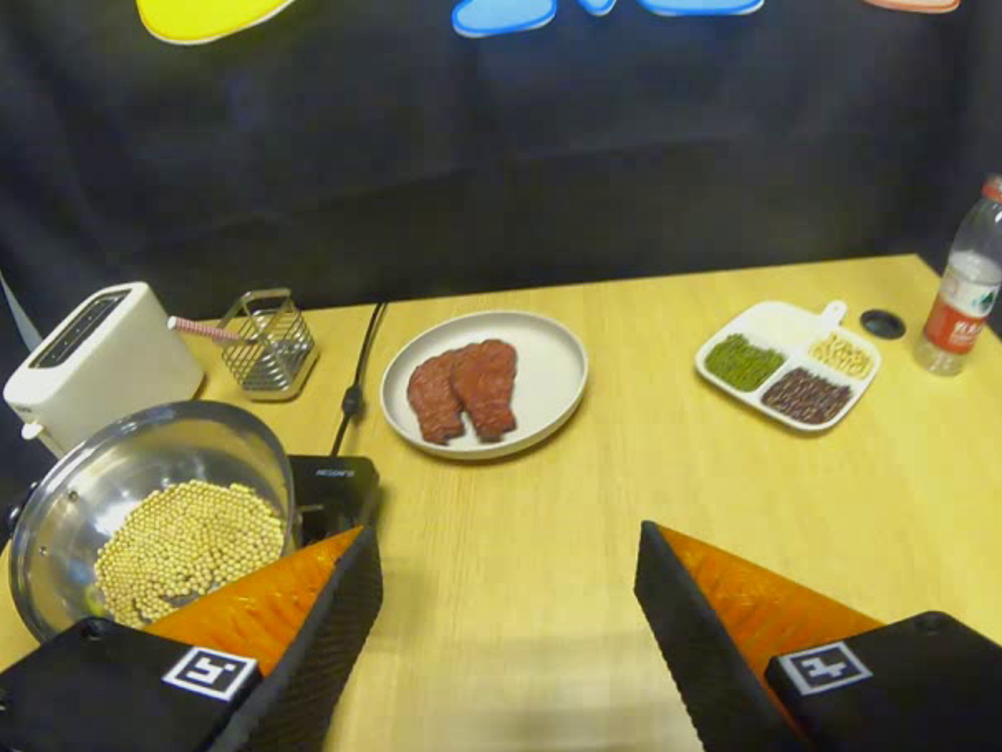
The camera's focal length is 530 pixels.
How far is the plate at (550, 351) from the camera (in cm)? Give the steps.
Actual span ~ 21.5 cm
Edge pixels: (388, 421), (583, 348)
Apparent span = sqrt((583 - 388)**2 + (421 - 348)**2) = 208 px
Distance = focal length * actual span / apparent span = 530 * 21.5 / 208 = 54.8 cm
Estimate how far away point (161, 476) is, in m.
0.354
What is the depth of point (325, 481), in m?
0.381
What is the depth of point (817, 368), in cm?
45.3
